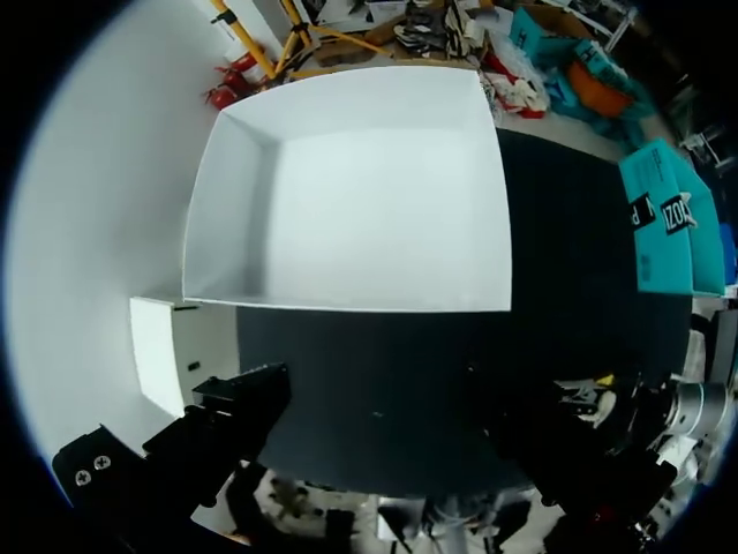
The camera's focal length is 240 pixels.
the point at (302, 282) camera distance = 36.6 centimetres
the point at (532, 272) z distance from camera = 31.6 centimetres
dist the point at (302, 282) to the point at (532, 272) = 35.5 centimetres
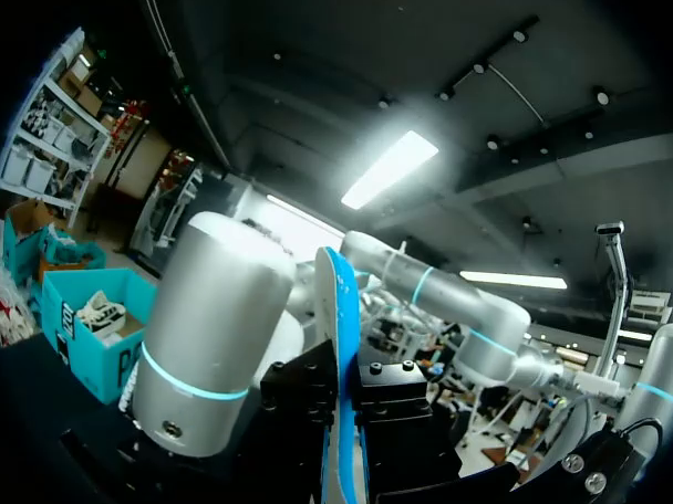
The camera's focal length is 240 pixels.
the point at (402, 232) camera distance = 418.0 centimetres
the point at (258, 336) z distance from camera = 14.4 centimetres
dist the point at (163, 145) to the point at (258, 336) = 407.3 centimetres
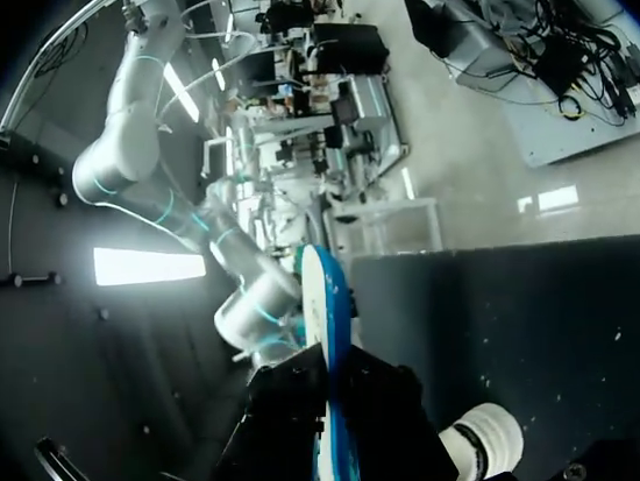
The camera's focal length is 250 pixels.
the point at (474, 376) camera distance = 17.7 centimetres
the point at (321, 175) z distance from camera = 351.3 centimetres
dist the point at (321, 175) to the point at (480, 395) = 352.7 centimetres
